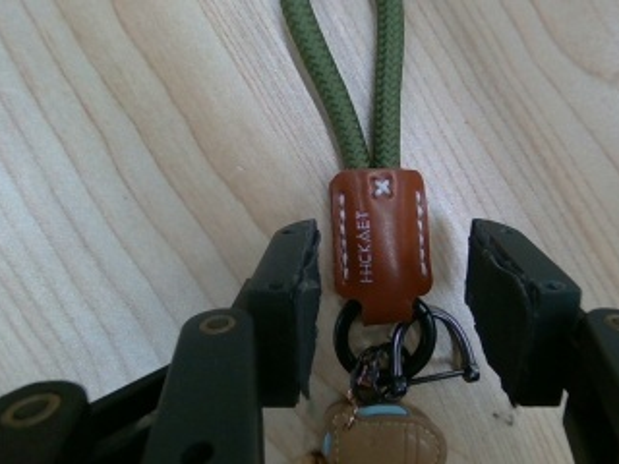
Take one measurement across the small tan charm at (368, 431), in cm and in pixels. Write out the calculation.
Physical size: about 3.1 cm
Endpoints: (325, 431), (438, 431)
Size in pixels = 438 - 325 = 113 px
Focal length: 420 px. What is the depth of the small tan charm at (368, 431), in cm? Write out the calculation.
Distance from the camera = focal length * physical size / size in pixels = 420 * 3.1 / 113 = 11.5 cm
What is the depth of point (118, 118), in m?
0.108
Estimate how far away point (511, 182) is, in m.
0.120
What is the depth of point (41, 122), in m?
0.106
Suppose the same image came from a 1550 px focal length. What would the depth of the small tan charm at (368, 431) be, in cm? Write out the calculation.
Distance from the camera = focal length * physical size / size in pixels = 1550 * 3.1 / 113 = 42.5 cm
